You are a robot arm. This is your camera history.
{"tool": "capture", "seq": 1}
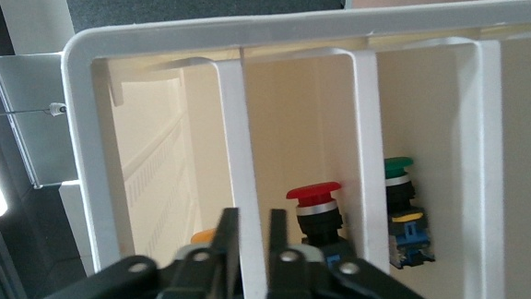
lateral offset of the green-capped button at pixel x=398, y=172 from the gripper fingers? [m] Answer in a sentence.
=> For the fingers to line up with the green-capped button at pixel x=398, y=172, the hand should shift 0.11 meters to the right.
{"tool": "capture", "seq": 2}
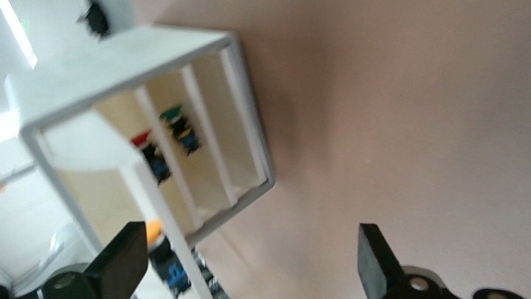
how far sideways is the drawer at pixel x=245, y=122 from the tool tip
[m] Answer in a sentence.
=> Relative to the jaws, the side-to-side position of the drawer at pixel x=245, y=122 is 0.04 meters to the left.
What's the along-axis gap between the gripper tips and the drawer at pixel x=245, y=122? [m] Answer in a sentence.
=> For the fingertips to be even with the drawer at pixel x=245, y=122, the arm must advance 0.41 meters.
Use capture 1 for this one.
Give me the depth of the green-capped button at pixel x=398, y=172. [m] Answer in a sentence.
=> In camera coordinates, the green-capped button at pixel x=398, y=172 has a depth of 0.27 meters.
